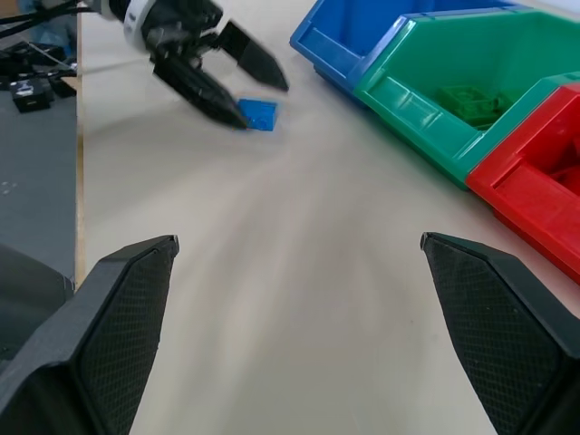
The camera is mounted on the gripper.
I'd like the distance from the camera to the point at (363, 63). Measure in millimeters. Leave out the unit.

272

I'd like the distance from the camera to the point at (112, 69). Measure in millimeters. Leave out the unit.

345

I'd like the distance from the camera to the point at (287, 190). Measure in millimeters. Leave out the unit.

230

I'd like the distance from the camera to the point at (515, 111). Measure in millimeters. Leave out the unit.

195

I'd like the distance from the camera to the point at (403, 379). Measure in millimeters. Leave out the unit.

145

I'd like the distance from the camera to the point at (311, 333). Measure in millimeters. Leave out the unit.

159

